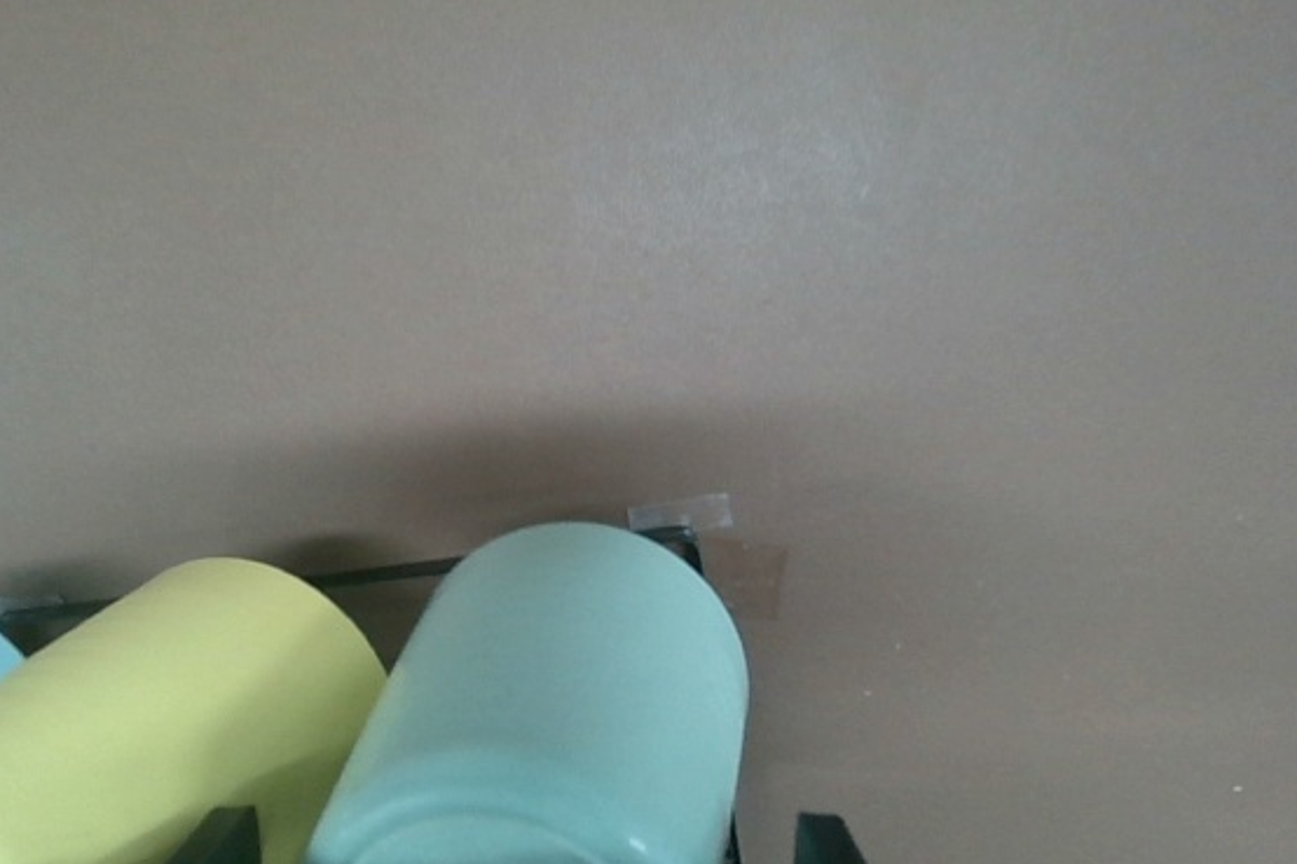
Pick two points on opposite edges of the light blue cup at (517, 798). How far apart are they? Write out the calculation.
Actual size ≈ 5.8 cm
Endpoints: (347, 769), (725, 835)
Size in the image = √((725 - 347)² + (835 - 769)²) = 384 px
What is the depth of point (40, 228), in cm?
26.3
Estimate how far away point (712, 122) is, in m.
0.25
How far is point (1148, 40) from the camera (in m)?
0.24
